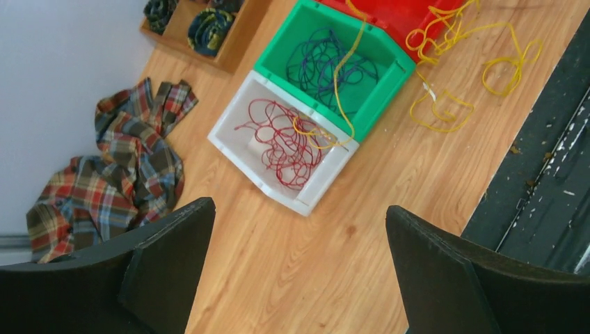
Q1. What's the distance between the spot at pixel x=358, y=179 and the spot at pixel x=557, y=148, in m?
A1. 0.222 metres

Q2. Give me the range from the camera to the spot at pixel x=463, y=181. Answer in m.
A2. 0.355 metres

Q3. Can you tell how far the spot at pixel x=248, y=85 is from the camera, in m?
A3. 0.427 metres

Q4. I want to know how far the spot at pixel x=69, y=104 is from the camera. Answer in m.
A4. 0.593 metres

Q5. Distance of the spot at pixel x=504, y=99 from camera < 0.68 metres?
A5. yes

